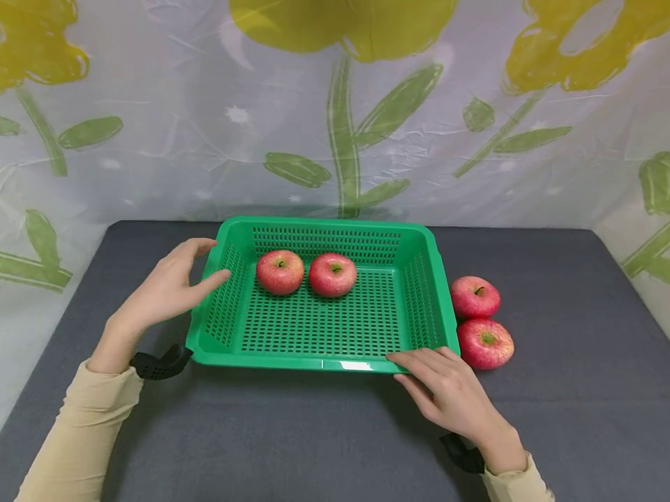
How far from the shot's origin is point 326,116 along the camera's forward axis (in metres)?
0.431

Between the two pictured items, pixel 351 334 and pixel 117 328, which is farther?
pixel 351 334

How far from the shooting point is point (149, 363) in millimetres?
345

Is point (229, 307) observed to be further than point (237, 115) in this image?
Yes

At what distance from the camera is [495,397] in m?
0.502

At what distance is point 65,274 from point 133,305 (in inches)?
12.38

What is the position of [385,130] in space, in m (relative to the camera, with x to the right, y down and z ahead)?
(0.071, -0.189, 0.481)

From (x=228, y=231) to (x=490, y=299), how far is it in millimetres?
428

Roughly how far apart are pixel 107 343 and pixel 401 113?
45.6 cm

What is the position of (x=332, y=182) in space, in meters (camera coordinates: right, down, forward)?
(-0.005, -0.129, 0.568)

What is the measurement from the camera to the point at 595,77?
0.430 meters

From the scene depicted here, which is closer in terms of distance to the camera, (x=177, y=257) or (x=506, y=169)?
(x=177, y=257)

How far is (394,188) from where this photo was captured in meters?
0.589

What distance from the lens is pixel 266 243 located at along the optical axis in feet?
1.902

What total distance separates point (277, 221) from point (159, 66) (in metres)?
0.286

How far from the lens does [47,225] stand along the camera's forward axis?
0.496 meters

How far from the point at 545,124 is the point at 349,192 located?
303 mm

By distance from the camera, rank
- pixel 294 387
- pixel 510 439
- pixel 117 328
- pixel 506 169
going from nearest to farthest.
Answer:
pixel 117 328, pixel 510 439, pixel 294 387, pixel 506 169

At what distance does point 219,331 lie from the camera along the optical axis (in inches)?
18.73

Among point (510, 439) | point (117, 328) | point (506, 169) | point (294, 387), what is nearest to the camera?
point (117, 328)

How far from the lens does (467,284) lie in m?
0.547

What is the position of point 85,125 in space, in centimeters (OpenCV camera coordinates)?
(-32.2, -18.0, 42.0)

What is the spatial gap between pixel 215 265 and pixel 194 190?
168 mm
